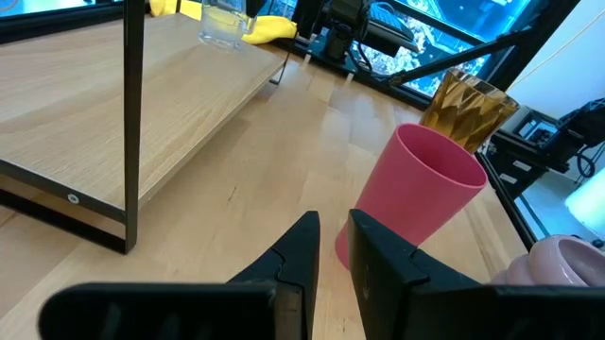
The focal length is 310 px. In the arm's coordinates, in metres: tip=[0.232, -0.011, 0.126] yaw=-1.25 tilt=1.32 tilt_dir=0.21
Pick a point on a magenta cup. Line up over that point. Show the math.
Magenta cup: pixel (427, 178)
Going straight down, the gripper lands: below the image
Gap right in the image ≈ 0.083 m
Gap up in the image ≈ 0.086 m
Image right, in the arm's axes = (cos(yaw), sin(yaw)) = (cos(-1.25), sin(-1.25)) = (0.315, -0.949)
Image up, in the arm's axes = (-sin(yaw), cos(yaw)) = (0.949, 0.315)
Move = gap right · image right + gap up · image up = 0.083 · (0.315, -0.949) + 0.086 · (0.949, 0.315) = (0.108, -0.052) m
Target = tip + move = (0.232, -0.011) + (0.108, -0.052) = (0.340, -0.063) m
Length of the move = √(0.108² + (-0.052)²) = 0.120 m
Lined up before the move (within 0.02 m)? 0.120 ≥ 0.02, so no
